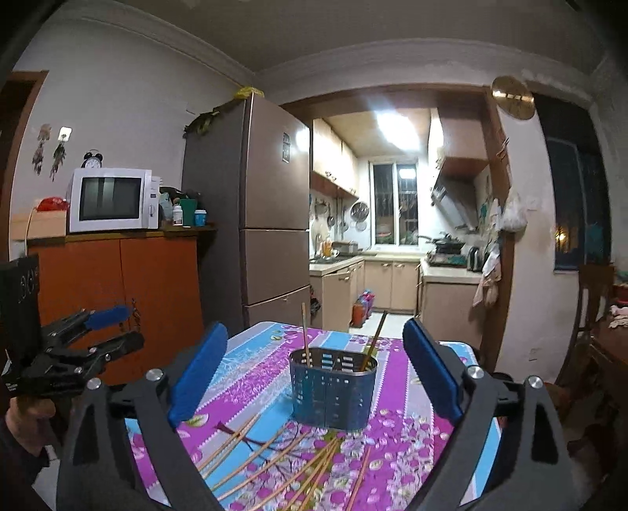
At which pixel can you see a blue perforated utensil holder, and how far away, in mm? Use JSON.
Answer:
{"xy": [334, 388], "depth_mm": 347}

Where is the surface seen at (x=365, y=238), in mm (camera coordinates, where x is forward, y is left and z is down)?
(3645, -774, -327)

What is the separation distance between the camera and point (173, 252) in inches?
37.08

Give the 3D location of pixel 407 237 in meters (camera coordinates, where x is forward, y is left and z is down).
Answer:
(3.535, -1.430, -0.347)

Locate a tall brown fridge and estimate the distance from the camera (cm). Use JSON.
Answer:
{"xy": [271, 204], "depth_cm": 116.5}

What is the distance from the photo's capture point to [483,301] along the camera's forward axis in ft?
4.441

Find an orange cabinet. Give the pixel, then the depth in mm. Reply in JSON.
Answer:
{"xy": [117, 298], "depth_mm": 685}

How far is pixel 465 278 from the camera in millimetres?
1473

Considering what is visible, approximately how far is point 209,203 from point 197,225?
177 millimetres

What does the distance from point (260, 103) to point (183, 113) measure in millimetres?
644

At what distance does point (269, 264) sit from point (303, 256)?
0.326 metres

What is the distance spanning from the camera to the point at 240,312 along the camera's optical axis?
3.568 ft

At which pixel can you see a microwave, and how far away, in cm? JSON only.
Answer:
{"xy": [112, 198], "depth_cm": 64.0}

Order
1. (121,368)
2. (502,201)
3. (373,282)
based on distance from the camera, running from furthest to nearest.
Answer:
1. (373,282)
2. (502,201)
3. (121,368)

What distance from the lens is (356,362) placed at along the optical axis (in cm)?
40.2

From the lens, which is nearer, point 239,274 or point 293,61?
point 239,274

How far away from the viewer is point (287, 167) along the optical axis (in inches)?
49.46

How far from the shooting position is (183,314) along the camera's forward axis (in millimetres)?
997

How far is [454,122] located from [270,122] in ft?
4.456

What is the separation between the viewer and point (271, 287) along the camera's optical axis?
119.7 cm

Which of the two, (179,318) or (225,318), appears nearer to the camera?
(179,318)
